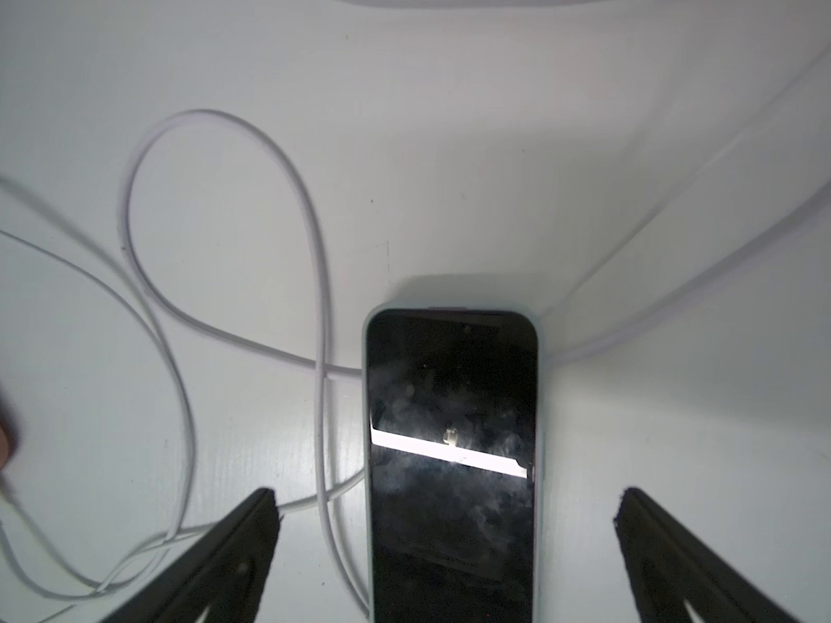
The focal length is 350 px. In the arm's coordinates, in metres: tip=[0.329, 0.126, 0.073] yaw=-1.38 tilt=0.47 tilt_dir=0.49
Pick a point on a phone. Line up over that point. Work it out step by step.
Phone: at (452, 364)
Spot straight below the gripper: (465, 439)
Offset right in the picture ≈ -0.006 m
Offset up in the picture ≈ 0.028 m
Picture right, in the arm's axes = (cos(yaw), sin(yaw)) = (cos(-1.38), sin(-1.38)) = (0.190, -0.982)
Picture up, in the arm's axes = (-sin(yaw), cos(yaw)) = (0.982, 0.190)
Move = offset right · picture right + offset up · picture up = -0.006 · (0.190, -0.982) + 0.028 · (0.982, 0.190) = (0.026, 0.011) m
Goal = tip + move = (0.329, 0.126) + (0.026, 0.011) = (0.355, 0.137) m
Length of the move = √(0.026² + 0.011²) = 0.028 m
Lined up before the move (within 0.02 m)? 0.028 ≥ 0.02, so no
